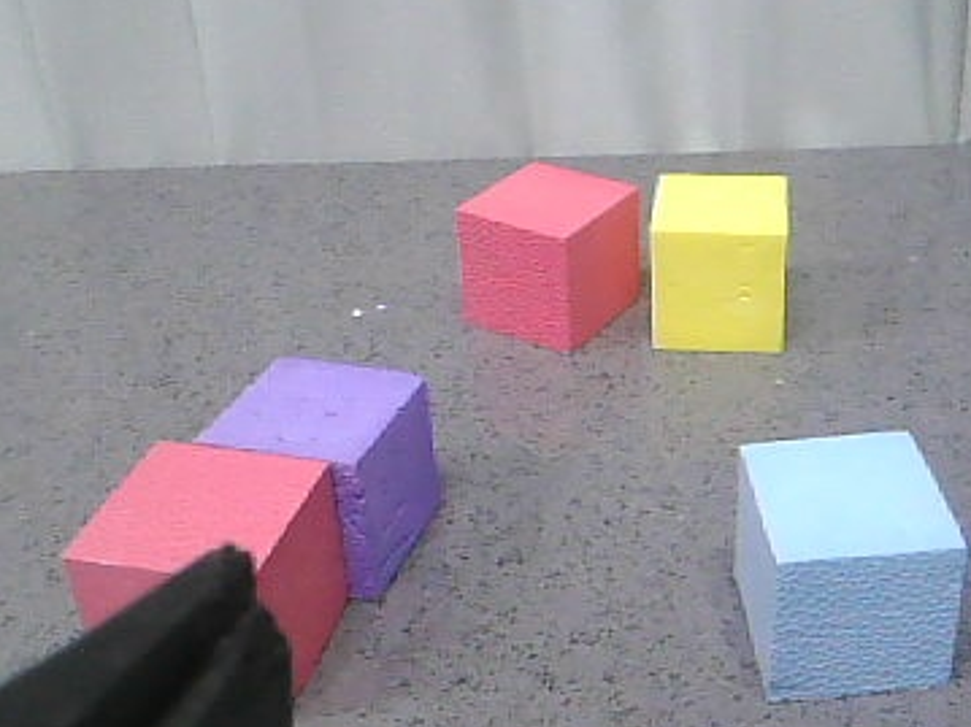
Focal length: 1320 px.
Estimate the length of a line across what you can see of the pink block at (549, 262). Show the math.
True size ≈ 8.7 cm
Edges: (549, 166), (549, 344)
Size in pixels = 344 - 166 = 178 px
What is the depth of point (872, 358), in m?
0.60
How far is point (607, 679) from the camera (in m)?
0.43
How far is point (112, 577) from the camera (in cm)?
39.2
